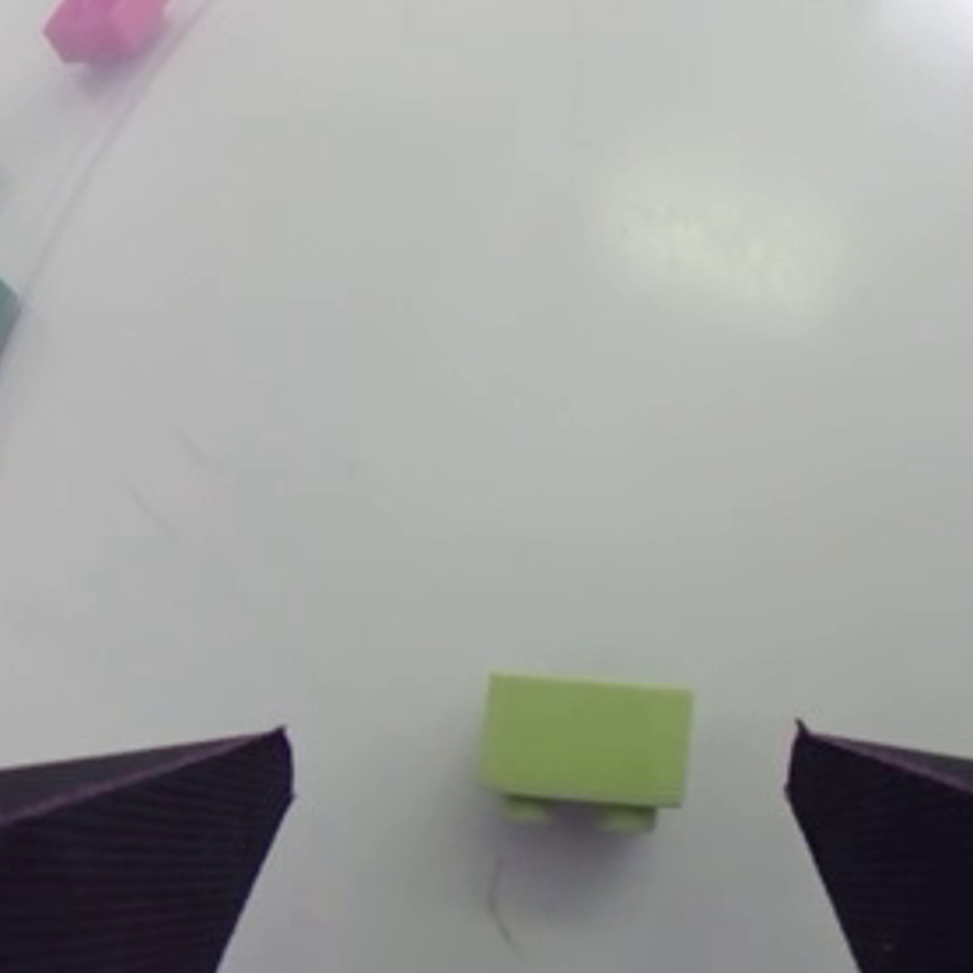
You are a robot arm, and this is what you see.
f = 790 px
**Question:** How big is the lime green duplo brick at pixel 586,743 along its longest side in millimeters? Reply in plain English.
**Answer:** Estimated 32 millimetres.

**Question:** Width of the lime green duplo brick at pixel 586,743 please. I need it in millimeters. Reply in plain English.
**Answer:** Roughly 20 millimetres.

